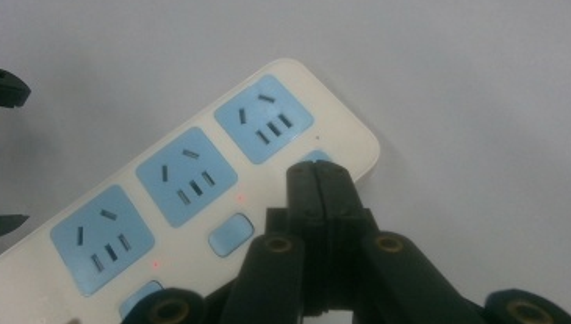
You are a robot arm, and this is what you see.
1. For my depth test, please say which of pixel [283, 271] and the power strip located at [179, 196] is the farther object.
The power strip located at [179, 196]
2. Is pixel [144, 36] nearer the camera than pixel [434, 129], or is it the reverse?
Pixel [434, 129]
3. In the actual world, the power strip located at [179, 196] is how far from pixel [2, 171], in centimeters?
11.8cm
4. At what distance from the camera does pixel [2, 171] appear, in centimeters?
18.4cm
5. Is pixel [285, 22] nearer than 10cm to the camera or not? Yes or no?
No
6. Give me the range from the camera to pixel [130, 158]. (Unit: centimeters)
18.3cm
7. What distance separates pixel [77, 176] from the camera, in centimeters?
18.1cm
